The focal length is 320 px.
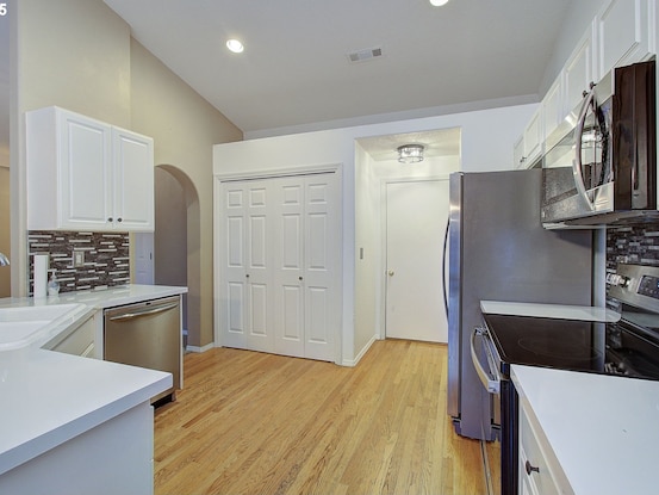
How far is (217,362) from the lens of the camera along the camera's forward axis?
3436mm

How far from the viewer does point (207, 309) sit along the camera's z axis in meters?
3.86

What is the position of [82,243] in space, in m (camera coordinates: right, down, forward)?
(-1.90, -0.03, 2.52)

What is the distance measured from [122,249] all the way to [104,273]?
257 mm

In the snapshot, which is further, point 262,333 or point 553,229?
point 262,333

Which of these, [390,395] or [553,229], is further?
[390,395]

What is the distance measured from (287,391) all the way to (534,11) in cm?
363

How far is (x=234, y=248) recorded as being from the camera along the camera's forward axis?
3.85 metres

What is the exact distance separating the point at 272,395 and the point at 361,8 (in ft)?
10.5

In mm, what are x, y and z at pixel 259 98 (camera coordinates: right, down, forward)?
(-836, -1776, 3867)

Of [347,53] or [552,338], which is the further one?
[347,53]

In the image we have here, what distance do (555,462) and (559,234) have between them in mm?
1671

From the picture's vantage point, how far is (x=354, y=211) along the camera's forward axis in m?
3.30

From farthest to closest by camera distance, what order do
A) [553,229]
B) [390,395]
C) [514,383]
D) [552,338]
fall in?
[390,395] → [553,229] → [552,338] → [514,383]

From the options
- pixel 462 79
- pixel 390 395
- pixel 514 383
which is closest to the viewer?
pixel 514 383

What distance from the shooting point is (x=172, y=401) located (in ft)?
8.44

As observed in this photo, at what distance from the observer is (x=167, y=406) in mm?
2507

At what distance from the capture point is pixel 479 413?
2.04 meters

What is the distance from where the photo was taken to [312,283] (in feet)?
11.4

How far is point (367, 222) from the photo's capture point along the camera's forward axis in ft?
12.3

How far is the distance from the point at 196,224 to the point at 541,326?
347cm

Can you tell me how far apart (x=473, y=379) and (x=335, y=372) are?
4.82ft

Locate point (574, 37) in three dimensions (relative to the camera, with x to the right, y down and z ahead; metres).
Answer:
(1.71, -1.46, 2.22)
